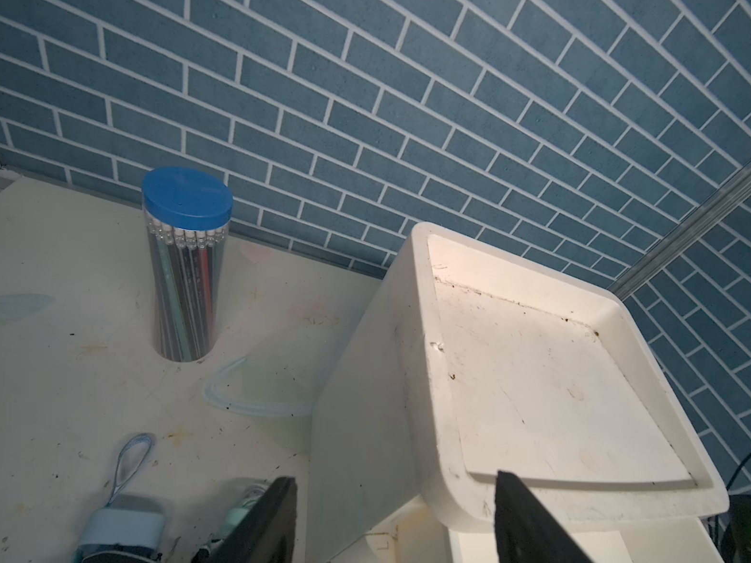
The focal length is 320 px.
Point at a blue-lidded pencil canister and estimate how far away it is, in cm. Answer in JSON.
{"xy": [185, 198], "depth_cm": 27.2}
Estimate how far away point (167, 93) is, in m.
0.435
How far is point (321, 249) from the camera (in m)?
0.626
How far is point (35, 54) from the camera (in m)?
0.395
